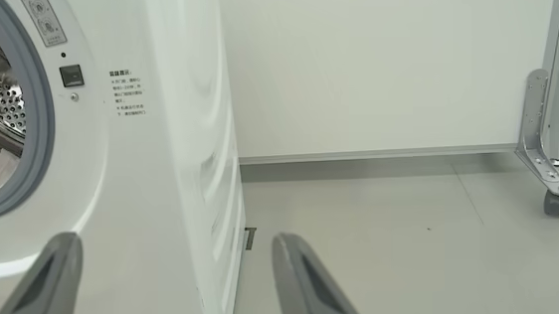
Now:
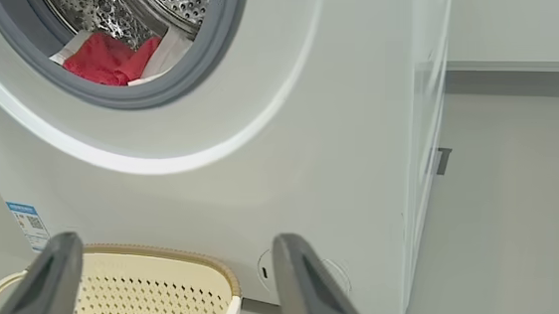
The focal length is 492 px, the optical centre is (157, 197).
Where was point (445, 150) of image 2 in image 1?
[250, 229]
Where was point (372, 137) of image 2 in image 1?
[162, 233]
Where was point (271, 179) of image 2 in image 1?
[94, 272]
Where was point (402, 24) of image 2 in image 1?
[165, 152]
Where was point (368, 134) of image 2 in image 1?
[159, 231]
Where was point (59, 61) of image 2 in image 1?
out of view
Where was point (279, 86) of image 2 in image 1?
[88, 198]
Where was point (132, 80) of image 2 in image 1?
out of view
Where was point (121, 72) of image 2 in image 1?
out of view
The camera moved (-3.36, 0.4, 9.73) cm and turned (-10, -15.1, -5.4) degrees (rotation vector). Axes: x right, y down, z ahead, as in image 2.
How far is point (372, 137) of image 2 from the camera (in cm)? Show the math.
Same point in image 1: (162, 233)
Lens distortion: small
Corrected for the turn = (162, 233) rotated by (10, 15.1, 5.4) degrees = (296, 153)
Parallax in x = 296 − 372 = -76 px
Pixels from centre = 296 − 157 = 139 px
Depth = (focal length × move right − pixels from centre × move ahead) ÷ parallax = (492 × (-3.36) − 139 × 9.73) ÷ (-76) = (-1653.12 − 1352.47) ÷ (-76) = -3005.59 ÷ (-76) = 39.5 cm
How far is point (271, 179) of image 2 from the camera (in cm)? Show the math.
Same point in image 1: (94, 272)
Lens distortion: small
Corrected for the turn = (94, 272) rotated by (10, 15.1, 5.4) degrees = (222, 185)
Parallax in x = 222 − 271 = -49 px
Pixels from centre = 222 − 157 = 65 px
Depth = (focal length × move right − pixels from centre × move ahead) ÷ parallax = (492 × (-3.36) − 65 × 9.73) ÷ (-49) = (-1653.12 − 632.45) ÷ (-49) = -2285.57 ÷ (-49) = 46.6 cm
